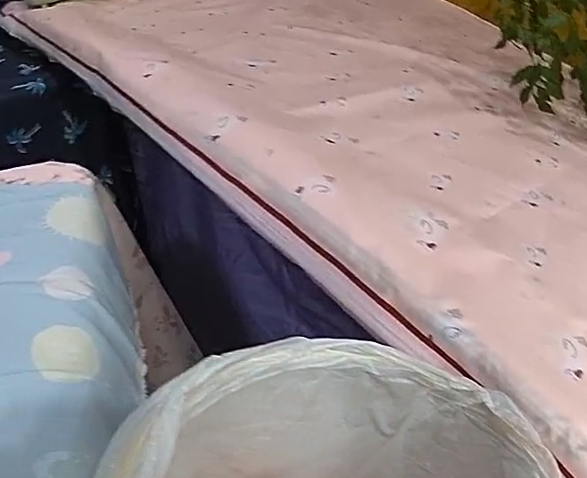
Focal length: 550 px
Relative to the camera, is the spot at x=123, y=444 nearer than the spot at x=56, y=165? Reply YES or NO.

YES.

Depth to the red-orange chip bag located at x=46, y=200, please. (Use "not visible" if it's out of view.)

not visible

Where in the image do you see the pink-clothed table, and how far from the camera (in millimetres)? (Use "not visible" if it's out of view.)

x=500, y=219, 406 millimetres

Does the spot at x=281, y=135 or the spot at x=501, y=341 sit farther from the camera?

The spot at x=281, y=135.

